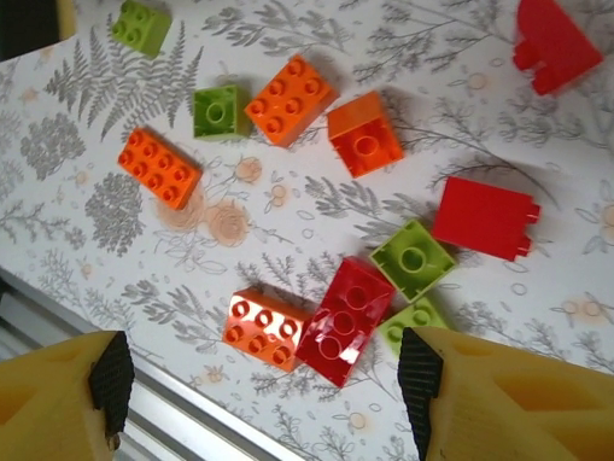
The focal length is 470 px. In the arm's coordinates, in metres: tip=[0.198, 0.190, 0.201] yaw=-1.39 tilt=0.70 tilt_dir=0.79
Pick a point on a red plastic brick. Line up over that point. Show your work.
Red plastic brick: at (483, 219)
Spot straight below the gripper: (406, 272)
Gap right in the image ≈ 0.039 m
Gap up in the image ≈ 0.025 m
Image right, in the arm's axes = (cos(yaw), sin(yaw)) = (cos(-1.39), sin(-1.39)) = (0.180, -0.984)
Image up, in the arm's axes = (-sin(yaw), cos(yaw)) = (0.984, 0.180)
Move = gap right × image right + gap up × image up = 0.039 × (0.180, -0.984) + 0.025 × (0.984, 0.180) = (0.032, -0.034) m
Goal = tip + move = (0.198, 0.190) + (0.032, -0.034) = (0.230, 0.156) m
Distance to move = √(0.032² + (-0.034)²) = 0.047 m
Already lined up (within 0.02 m)? 0.047 ≥ 0.02, so no
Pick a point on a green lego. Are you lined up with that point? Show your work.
Green lego: at (410, 258)
Spot straight below the gripper: (406, 272)
Gap right in the image ≈ 0.003 m
Gap up in the image ≈ 0.007 m
Image right, in the arm's axes = (cos(yaw), sin(yaw)) = (cos(-1.39), sin(-1.39)) = (0.180, -0.984)
Image up, in the arm's axes = (-sin(yaw), cos(yaw)) = (0.984, 0.180)
Move = gap right × image right + gap up × image up = 0.003 × (0.180, -0.984) + 0.007 × (0.984, 0.180) = (0.007, -0.002) m
Goal = tip + move = (0.198, 0.190) + (0.007, -0.002) = (0.205, 0.188) m
Distance to move = √(0.007² + (-0.002)²) = 0.007 m
Lined up (within 0.02 m)? 0.007 < 0.02, so yes
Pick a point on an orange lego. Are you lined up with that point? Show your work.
Orange lego: at (298, 95)
Spot straight below the gripper: (406, 272)
Gap right in the image ≈ -0.055 m
Gap up in the image ≈ 0.100 m
Image right, in the arm's axes = (cos(yaw), sin(yaw)) = (cos(-1.39), sin(-1.39)) = (0.180, -0.984)
Image up, in the arm's axes = (-sin(yaw), cos(yaw)) = (0.984, 0.180)
Move = gap right × image right + gap up × image up = -0.055 × (0.180, -0.984) + 0.100 × (0.984, 0.180) = (0.088, 0.072) m
Goal = tip + move = (0.198, 0.190) + (0.088, 0.072) = (0.286, 0.262) m
Distance to move = √(0.088² + 0.072²) = 0.114 m
Lined up (within 0.02 m)? 0.114 ≥ 0.02, so no
